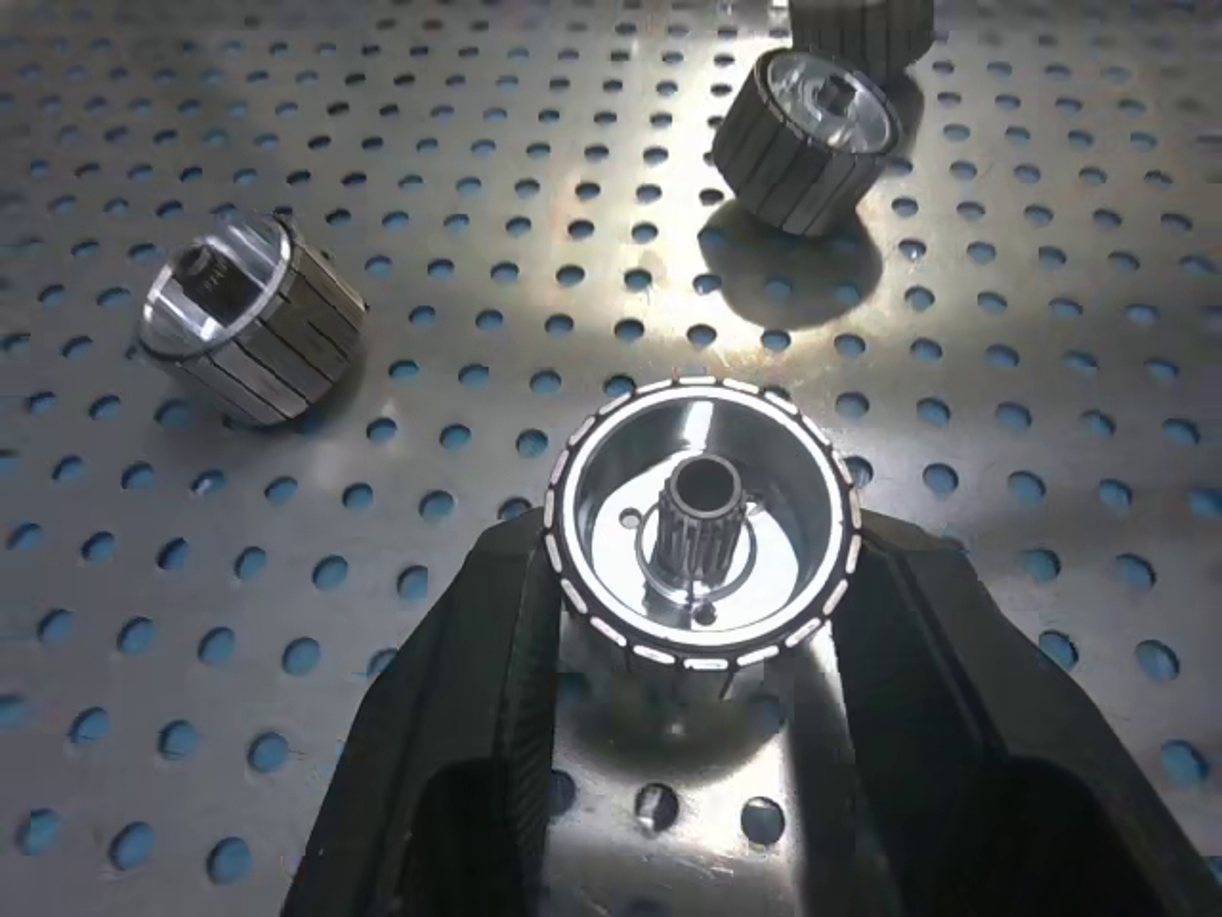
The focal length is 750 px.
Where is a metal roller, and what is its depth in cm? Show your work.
Position in the image: (249, 316)
Opposite edges: (179, 250), (323, 395)
Span in pixels = √((323 - 179)² + (395 - 250)²) = 204 px
True span ≈ 3.6 cm
Distance from the camera = focal length × true span / span in pixels = 750 × 3.6 / 204 = 13.2 cm
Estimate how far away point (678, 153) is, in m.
0.194
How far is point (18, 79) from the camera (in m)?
0.242
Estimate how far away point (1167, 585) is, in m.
0.120
